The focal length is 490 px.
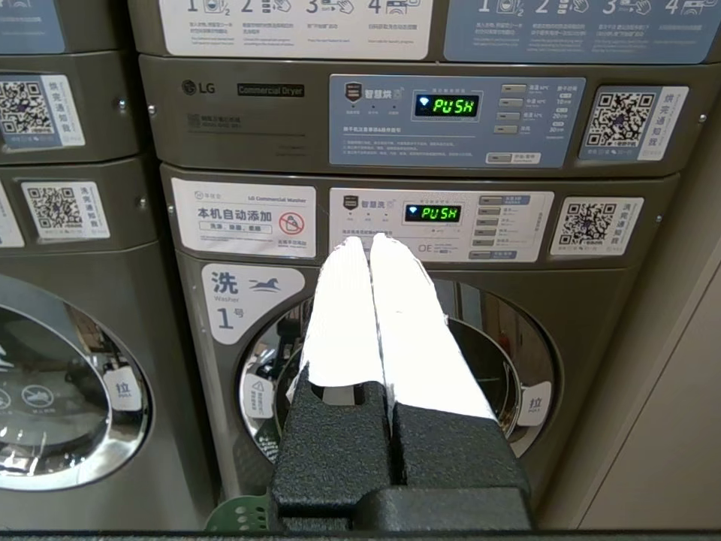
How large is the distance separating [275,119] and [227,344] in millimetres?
370

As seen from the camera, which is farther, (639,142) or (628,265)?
(628,265)

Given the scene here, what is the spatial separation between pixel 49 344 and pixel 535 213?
773mm

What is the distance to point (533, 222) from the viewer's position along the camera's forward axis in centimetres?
64.7

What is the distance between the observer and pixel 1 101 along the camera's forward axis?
0.553m

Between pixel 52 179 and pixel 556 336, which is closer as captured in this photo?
pixel 52 179

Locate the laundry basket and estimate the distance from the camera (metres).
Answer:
(239, 518), 0.972 metres

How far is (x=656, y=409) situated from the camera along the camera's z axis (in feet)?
2.824

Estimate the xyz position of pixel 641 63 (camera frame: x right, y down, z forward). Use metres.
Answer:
(0.304, -0.224, 0.548)

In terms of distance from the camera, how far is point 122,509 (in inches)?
40.00

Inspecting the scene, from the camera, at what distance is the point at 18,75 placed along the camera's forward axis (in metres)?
0.541

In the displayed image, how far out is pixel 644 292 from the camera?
79.1 centimetres

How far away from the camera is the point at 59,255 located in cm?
67.5

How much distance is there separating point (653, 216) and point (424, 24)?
40.0 centimetres

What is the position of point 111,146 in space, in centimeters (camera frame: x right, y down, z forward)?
(-32.1, -15.9, 60.9)

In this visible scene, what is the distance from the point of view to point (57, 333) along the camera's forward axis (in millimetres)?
757

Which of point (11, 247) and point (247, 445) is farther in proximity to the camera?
point (247, 445)
